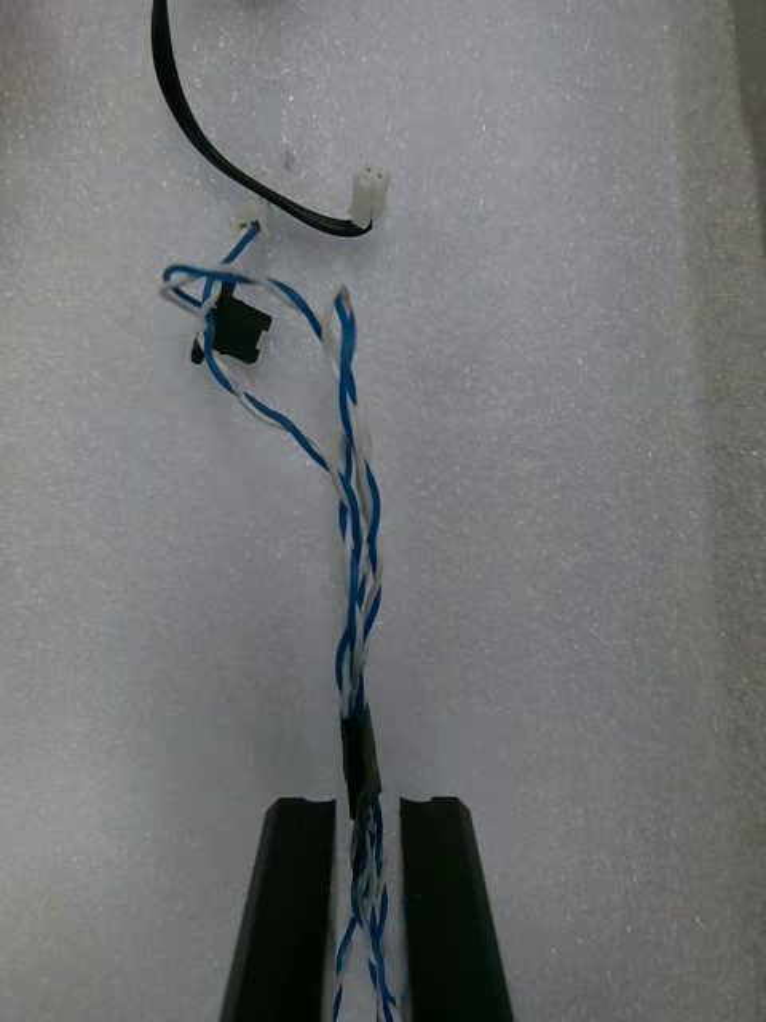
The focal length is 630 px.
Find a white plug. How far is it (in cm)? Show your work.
Pixel: (372, 200)
Edge pixels: (364, 229), (373, 169)
Span in pixels = sqrt((373 - 364)^2 + (229 - 169)^2) = 61 px
True span ≈ 1.0 cm
Depth = focal length * true span / span in pixels = 630 * 1.0 / 61 = 10.3 cm
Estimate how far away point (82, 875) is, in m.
0.116
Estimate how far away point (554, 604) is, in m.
0.111
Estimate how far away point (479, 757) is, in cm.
11.3
